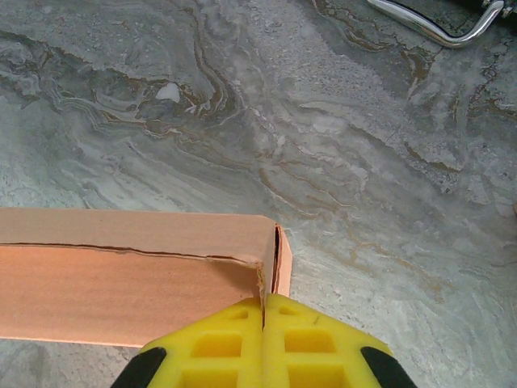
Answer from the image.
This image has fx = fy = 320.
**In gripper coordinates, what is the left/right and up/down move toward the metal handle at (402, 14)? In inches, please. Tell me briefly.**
Move 4.5 inches right and 3.8 inches up.

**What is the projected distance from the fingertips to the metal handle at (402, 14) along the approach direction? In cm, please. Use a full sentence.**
Along where the gripper points, the separation between its tips and the metal handle at (402, 14) is 21.6 centimetres.

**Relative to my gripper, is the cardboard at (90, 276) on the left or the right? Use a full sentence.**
Aligning the TCP with the cardboard at (90, 276) requires a shift to the left.

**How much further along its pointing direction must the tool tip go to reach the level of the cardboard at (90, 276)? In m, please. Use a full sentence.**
Only counting the approach direction, the cardboard at (90, 276) is forward of the fingertip plane by 0.013 metres.

